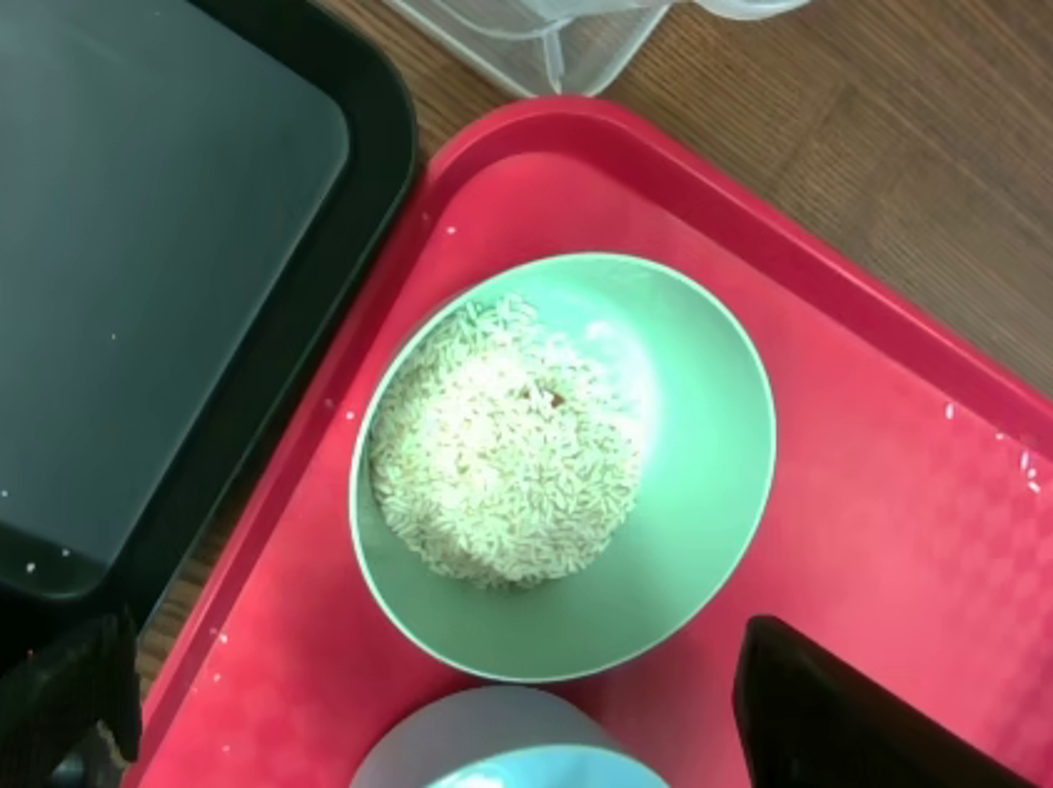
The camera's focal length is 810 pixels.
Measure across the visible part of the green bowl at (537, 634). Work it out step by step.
Actual size ≈ 12.0 cm
Opposite edges: (401, 628), (722, 307)
Apparent size = √((722 - 401)² + (628 - 307)²) = 454 px
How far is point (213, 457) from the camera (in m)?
0.220
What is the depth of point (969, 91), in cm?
26.7
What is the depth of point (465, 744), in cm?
23.9
